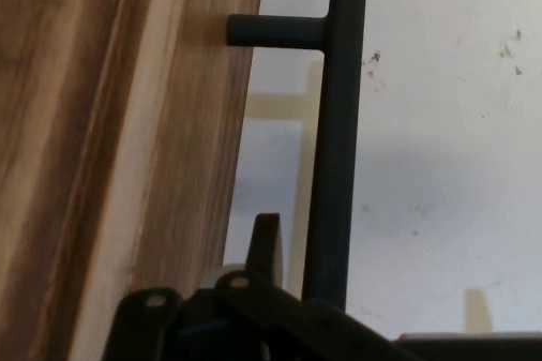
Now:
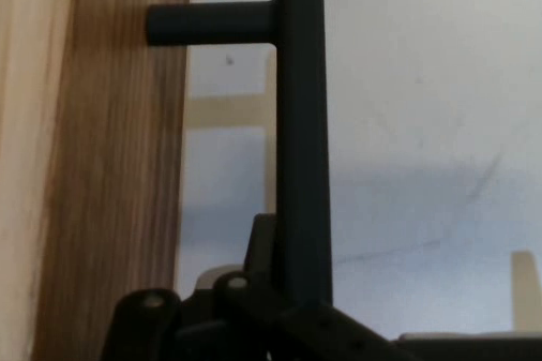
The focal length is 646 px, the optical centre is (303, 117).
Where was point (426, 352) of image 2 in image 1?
on the gripper
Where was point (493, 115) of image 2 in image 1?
out of view
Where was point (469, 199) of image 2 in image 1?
out of view
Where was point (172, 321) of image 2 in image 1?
on the gripper
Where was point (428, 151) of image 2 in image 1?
out of view
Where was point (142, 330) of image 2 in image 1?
on the gripper
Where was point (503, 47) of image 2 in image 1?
out of view
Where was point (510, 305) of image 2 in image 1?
out of view
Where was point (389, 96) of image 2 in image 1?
out of view
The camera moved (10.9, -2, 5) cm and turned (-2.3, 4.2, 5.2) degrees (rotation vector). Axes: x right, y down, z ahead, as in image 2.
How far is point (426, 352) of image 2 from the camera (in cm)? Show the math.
Match in image 1: it moves with the camera, so can't triangulate
Estimated depth ≈ 10.9 cm
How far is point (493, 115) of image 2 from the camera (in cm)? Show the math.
Match in image 1: out of view, so can't triangulate
Estimated depth ≈ 25.2 cm
